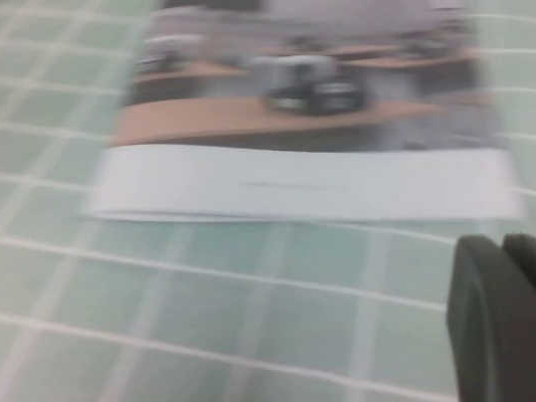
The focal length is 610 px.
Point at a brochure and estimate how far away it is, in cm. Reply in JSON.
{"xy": [310, 85], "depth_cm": 37.1}
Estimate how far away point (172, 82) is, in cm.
37.4
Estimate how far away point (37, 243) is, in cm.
30.2
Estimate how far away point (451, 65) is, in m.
0.38
